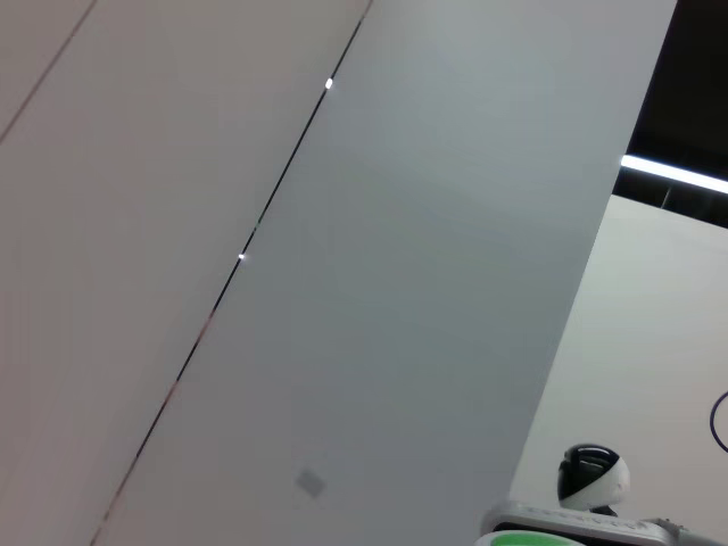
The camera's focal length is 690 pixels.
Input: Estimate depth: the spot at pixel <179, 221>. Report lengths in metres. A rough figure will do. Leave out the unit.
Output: 0.70
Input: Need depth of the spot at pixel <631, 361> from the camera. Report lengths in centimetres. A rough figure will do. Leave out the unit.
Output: 292
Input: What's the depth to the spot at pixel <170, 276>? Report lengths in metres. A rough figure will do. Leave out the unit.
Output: 0.72
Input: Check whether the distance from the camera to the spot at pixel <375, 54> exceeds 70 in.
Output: no
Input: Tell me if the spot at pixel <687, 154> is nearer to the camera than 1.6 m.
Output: no
